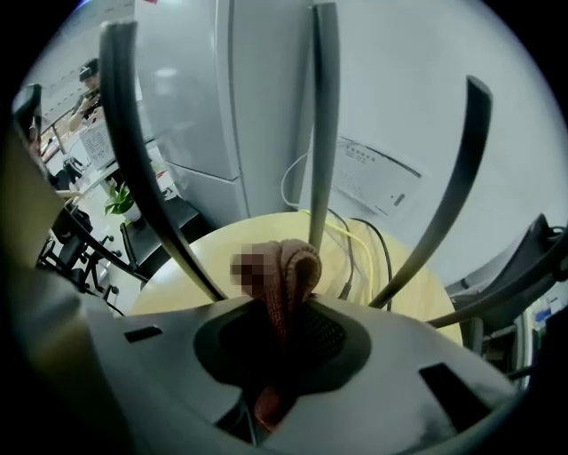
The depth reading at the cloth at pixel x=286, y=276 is 82 millimetres.
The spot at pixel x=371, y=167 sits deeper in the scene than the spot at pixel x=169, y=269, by 206 millimetres.
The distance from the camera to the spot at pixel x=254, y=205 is 558 millimetres.
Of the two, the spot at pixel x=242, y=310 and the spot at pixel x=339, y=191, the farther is the spot at pixel x=339, y=191.
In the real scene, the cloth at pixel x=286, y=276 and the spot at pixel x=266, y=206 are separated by 615 millimetres, point to point.
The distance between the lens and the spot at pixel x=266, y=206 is 677 millimetres.
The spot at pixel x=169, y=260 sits 173 millimetres from the camera.
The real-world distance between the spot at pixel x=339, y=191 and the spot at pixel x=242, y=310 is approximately 541 millimetres.
